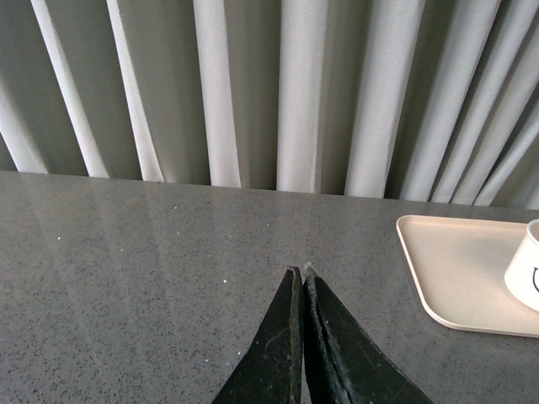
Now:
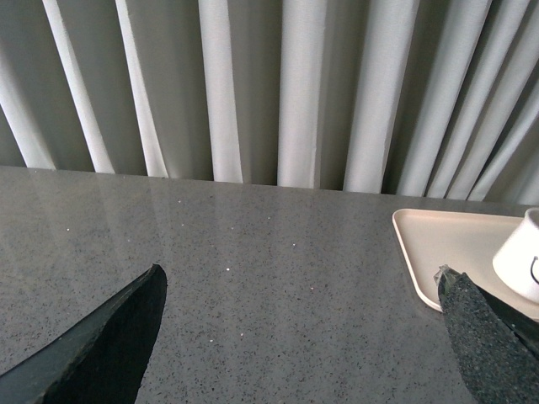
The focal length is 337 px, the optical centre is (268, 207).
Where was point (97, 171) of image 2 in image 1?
[90, 175]
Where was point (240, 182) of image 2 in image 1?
[238, 186]
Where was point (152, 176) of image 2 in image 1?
[148, 180]
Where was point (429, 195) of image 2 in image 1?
[434, 200]
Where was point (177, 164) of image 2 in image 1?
[173, 167]
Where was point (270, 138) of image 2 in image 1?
[269, 141]
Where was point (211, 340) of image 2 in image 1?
[207, 360]
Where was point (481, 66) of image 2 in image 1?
[489, 67]
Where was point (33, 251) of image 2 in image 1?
[21, 261]
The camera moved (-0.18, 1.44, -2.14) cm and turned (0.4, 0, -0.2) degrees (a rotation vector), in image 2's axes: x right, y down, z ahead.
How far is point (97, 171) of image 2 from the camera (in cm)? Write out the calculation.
Match in image 1: (90, 175)
Lens distortion: small
Corrected for the turn = (90, 175) rotated by (-0.4, 0, 0.2) degrees = (90, 177)
Disparity in x = 90 - 97 = -7 px, too small to triangulate
Depth by eye ≈ 70.5 cm
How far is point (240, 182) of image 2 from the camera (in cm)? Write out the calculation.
Match in image 1: (238, 186)
Lens distortion: small
Corrected for the turn = (238, 186) rotated by (-0.4, 0, 0.2) degrees = (238, 188)
Disparity in y = 188 - 182 = 6 px, too small to triangulate
Depth by eye ≈ 67.8 cm
